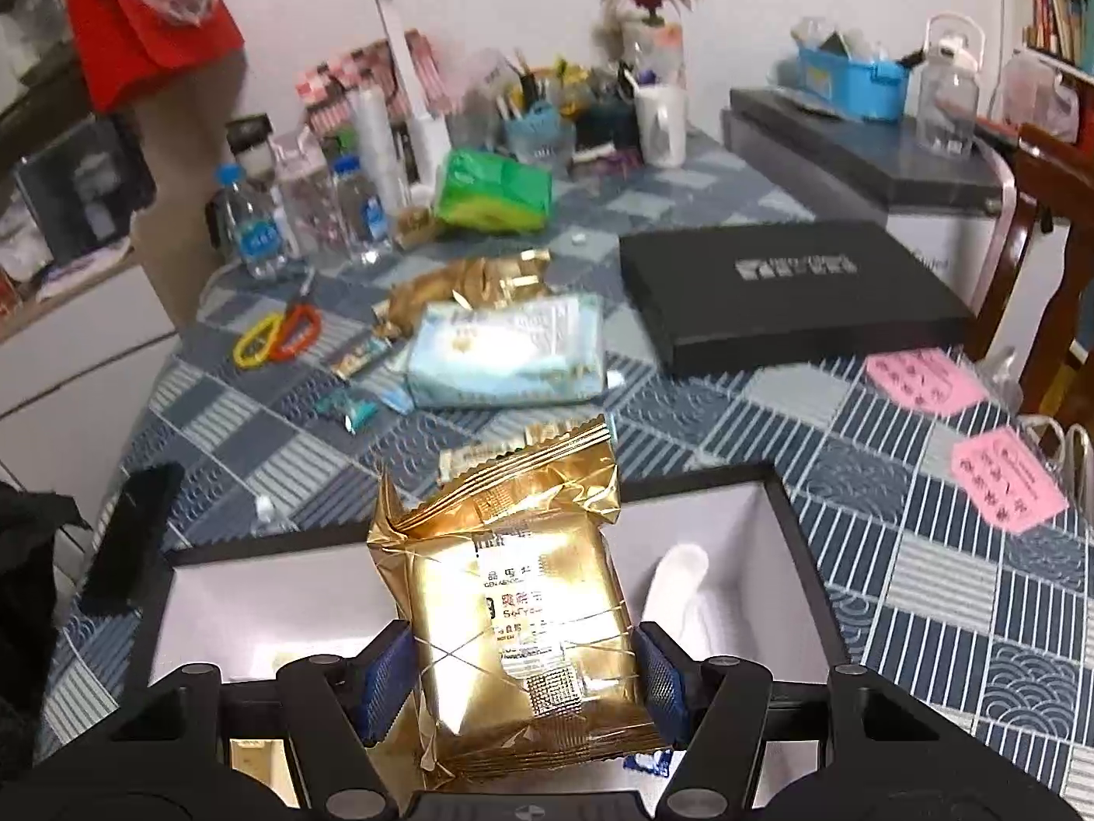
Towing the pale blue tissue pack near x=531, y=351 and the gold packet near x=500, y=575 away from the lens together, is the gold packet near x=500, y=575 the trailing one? yes
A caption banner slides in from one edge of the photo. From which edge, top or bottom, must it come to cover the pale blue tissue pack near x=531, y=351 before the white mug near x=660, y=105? bottom
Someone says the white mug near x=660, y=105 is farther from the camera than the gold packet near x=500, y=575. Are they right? yes
